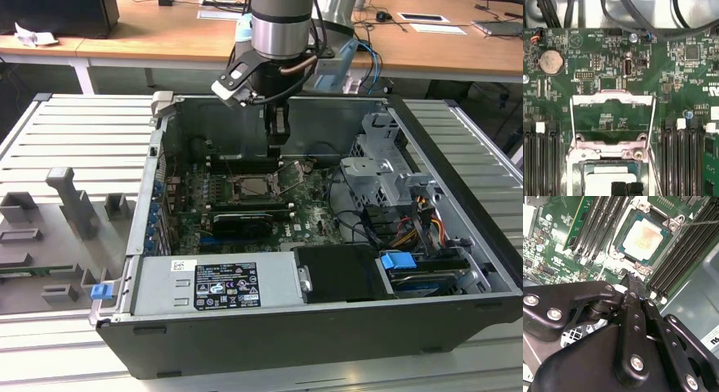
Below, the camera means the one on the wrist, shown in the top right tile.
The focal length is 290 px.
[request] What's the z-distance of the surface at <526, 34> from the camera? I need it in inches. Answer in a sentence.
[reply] Looking through the camera, the surface at <526, 34> is about 9.6in away.
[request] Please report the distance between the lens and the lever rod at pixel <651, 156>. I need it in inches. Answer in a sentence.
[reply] The z-distance from the camera to the lever rod at pixel <651, 156> is 9.6in.
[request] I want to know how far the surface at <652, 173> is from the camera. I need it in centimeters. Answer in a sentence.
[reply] The distance from the camera to the surface at <652, 173> is 25.1cm.
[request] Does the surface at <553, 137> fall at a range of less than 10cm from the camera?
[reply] no
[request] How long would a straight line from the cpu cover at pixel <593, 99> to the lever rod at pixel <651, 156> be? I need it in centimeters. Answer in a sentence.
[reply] The straight-line distance between the cpu cover at pixel <593, 99> and the lever rod at pixel <651, 156> is 6.8cm.
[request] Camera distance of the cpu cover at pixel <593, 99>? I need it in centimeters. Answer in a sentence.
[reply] The camera sees the cpu cover at pixel <593, 99> at a depth of 24.5cm.
